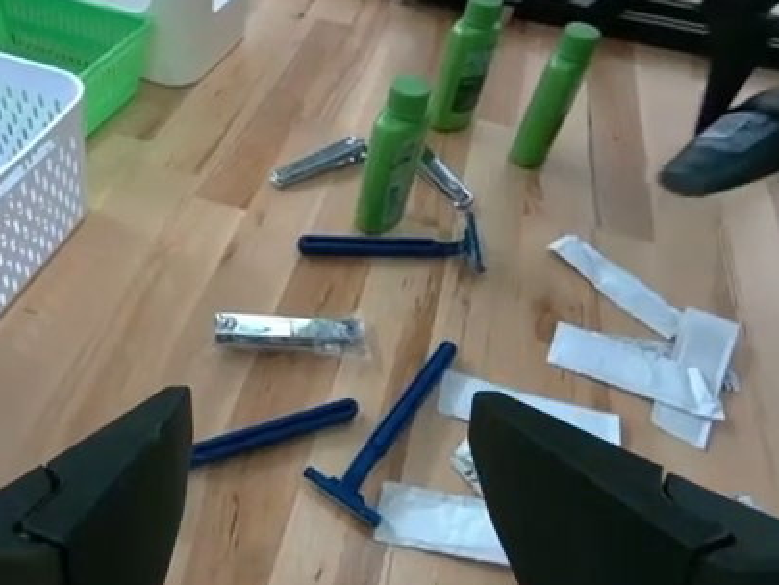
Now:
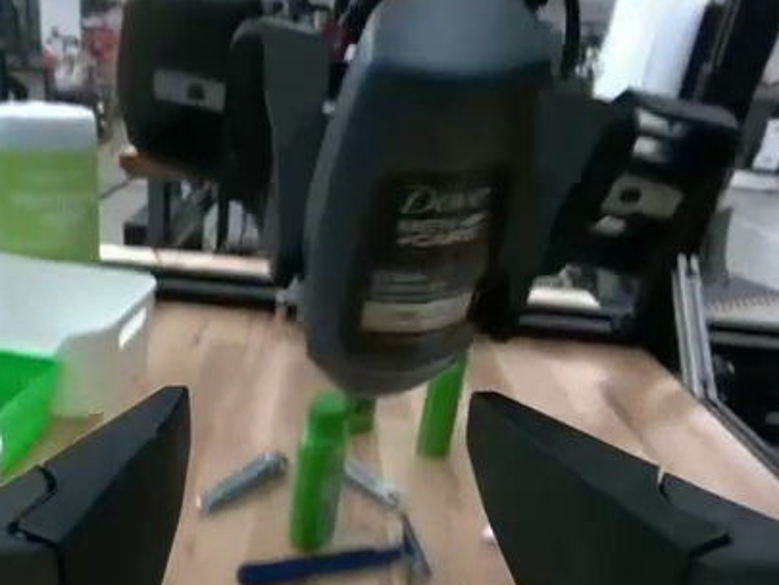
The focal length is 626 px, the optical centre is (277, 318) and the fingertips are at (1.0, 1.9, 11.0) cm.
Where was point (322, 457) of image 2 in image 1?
[395, 142]
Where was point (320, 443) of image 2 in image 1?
[395, 127]
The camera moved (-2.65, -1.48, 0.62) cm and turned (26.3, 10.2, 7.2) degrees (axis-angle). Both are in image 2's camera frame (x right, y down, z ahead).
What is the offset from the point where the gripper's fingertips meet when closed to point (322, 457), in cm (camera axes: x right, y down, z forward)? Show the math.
In image 1: (395, 142)
Lens distortion: small
With the camera's turn undone = (395, 142) rotated by (-26.3, -10.2, -7.2) degrees = (275, 430)
Disparity in x = 275 − 322 = -47 px
Pixels from centre = 275 − 277 = -2 px
Depth = (focal length × move right − pixels from centre × move ahead) ÷ disparity = (626 × (-2.65) − (-2) × 0.62) ÷ (-47) = (-1658.9 − (-1.24)) ÷ (-47) = -1657.66 ÷ (-47) = 35.3 cm
Right of the camera = (x − centre x) × depth ÷ focal length = (322 − 277) × 35.3 ÷ 626 = 2.5 cm
Down from the camera = (y − centre y) × depth ÷ focal length = (457 − 318) × 35.3 ÷ 626 = 7.8 cm
From the fingertips = (right, down, depth) − fingertips = (2.5, 7.8, 35.3) − (1.0, 1.9, 11.0) = (1.5, 5.9, 24.3) cm
Between the fingers? no
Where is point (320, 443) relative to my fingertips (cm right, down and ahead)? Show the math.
In image 1: (395, 127)
Lens distortion: small
With the camera's turn undone = (395, 127) rotated by (-26.3, -10.2, -7.2) degrees = (273, 416)
Disparity in x = 273 − 320 = -47 px
Pixels from centre = 273 − 277 = -4 px
Depth = (focal length × move right − pixels from centre × move ahead) ÷ disparity = (626 × (-2.65) − (-4) × 0.62) ÷ (-47) = (-1658.9 − (-2.48)) ÷ (-47) = -1656.42 ÷ (-47) = 35.2 cm
Right of the camera = (x − centre x) × depth ÷ focal length = (320 − 277) × 35.2 ÷ 626 = 2.4 cm
Down from the camera = (y − centre y) × depth ÷ focal length = (443 − 318) × 35.2 ÷ 626 = 7.0 cm
From the fingertips = (right, down, depth) − fingertips = (2.4, 7.0, 35.2) − (1.0, 1.9, 11.0) = (1.4, 5.1, 24.2) cm
Between the fingers? no
